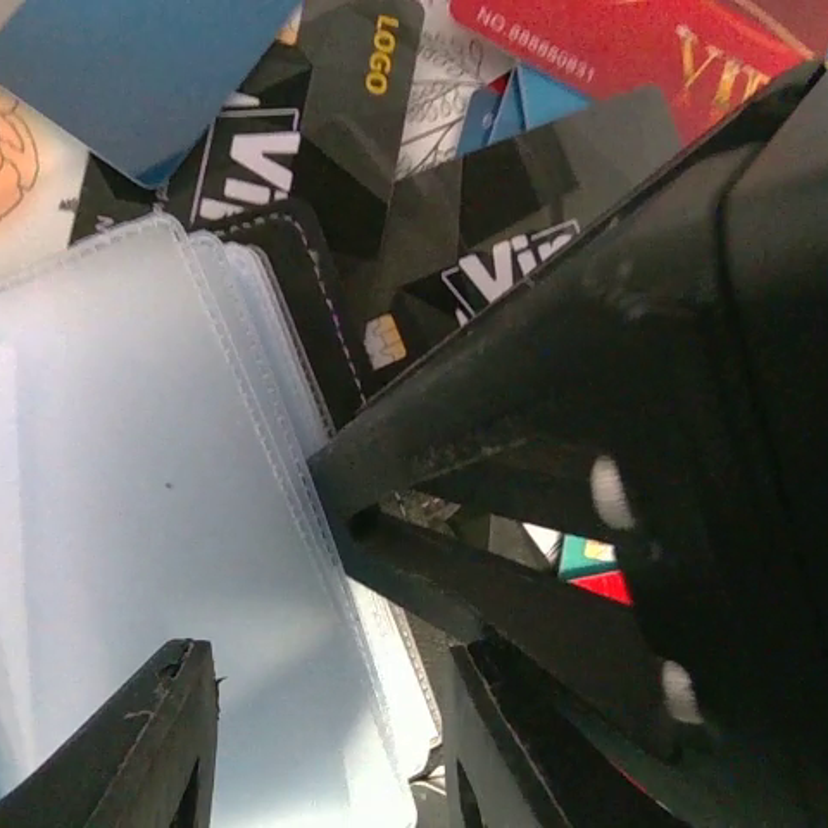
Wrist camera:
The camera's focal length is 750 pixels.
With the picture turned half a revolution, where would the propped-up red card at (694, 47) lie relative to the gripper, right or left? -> left
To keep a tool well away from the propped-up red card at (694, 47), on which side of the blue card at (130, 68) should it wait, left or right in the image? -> left
